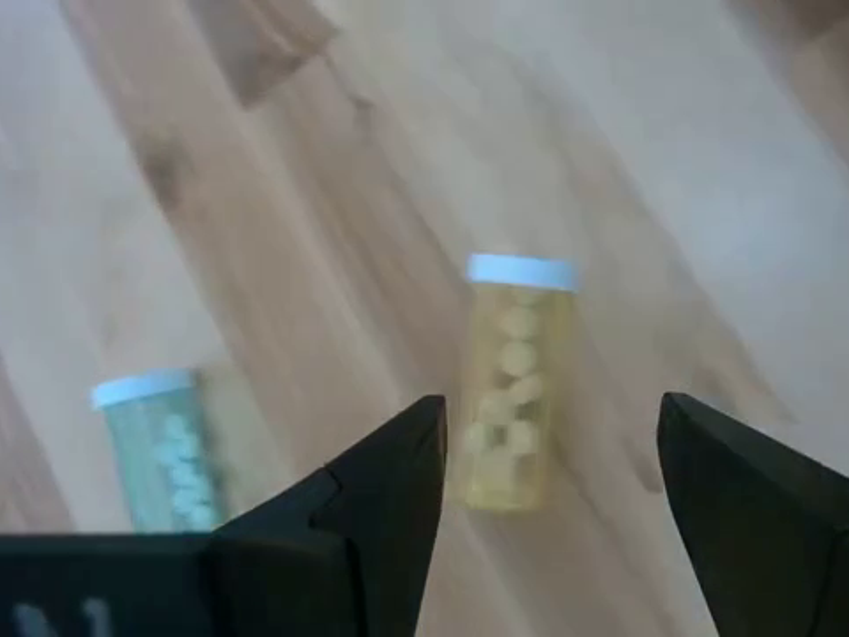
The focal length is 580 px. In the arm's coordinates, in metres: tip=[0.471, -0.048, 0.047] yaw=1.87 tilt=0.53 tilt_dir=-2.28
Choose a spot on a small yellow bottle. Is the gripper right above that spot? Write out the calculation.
Small yellow bottle: at (506, 416)
Going straight down, the gripper lands at: (591, 403)
Error right in the image ≈ -0.021 m
Error up in the image ≈ -0.004 m
Image right, in the arm's axes = (cos(yaw), sin(yaw)) = (cos(1.87), sin(1.87)) = (-0.295, 0.956)
Image up, in the arm's axes = (-sin(yaw), cos(yaw)) = (-0.956, -0.295)
Move = error right × image right + error up × image up = -0.021 × (-0.295, 0.956) + (-0.004) × (-0.956, -0.295) = (0.010, -0.019) m
Target = tip + move = (0.471, -0.048) + (0.010, -0.019) = (0.481, -0.067) m
Distance to move = √(0.010² + (-0.019)²) = 0.021 m
Lined up (within 0.02 m)? 0.021 ≥ 0.02, so no
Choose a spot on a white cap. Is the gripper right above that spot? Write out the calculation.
White cap: at (161, 381)
Going straight down, the gripper lands at: (591, 403)
Error right in the image ≈ -0.125 m
Error up in the image ≈ 0.004 m
Image right, in the arm's axes = (cos(yaw), sin(yaw)) = (cos(1.87), sin(1.87)) = (-0.295, 0.956)
Image up, in the arm's axes = (-sin(yaw), cos(yaw)) = (-0.956, -0.295)
Move = error right × image right + error up × image up = -0.125 × (-0.295, 0.956) + 0.004 × (-0.956, -0.295) = (0.033, -0.121) m
Target = tip + move = (0.471, -0.048) + (0.033, -0.121) = (0.504, -0.169) m
Distance to move = √(0.033² + (-0.121)²) = 0.125 m
Lined up (within 0.02 m)? 0.125 ≥ 0.02, so no
